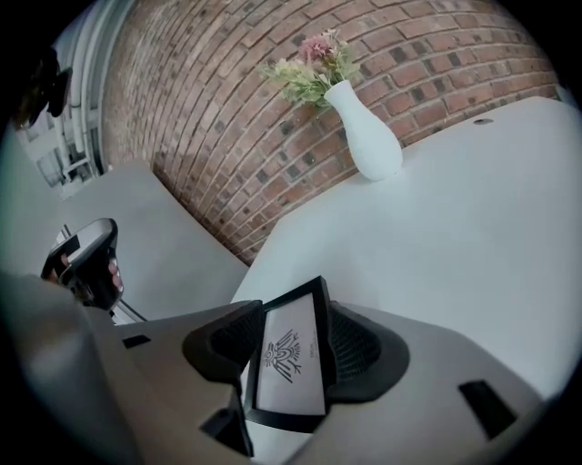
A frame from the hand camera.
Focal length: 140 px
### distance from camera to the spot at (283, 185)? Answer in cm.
about 48.6 centimetres

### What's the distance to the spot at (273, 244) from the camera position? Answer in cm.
about 41.4 centimetres

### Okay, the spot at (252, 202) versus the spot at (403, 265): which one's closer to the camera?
the spot at (403, 265)

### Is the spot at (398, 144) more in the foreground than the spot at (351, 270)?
no

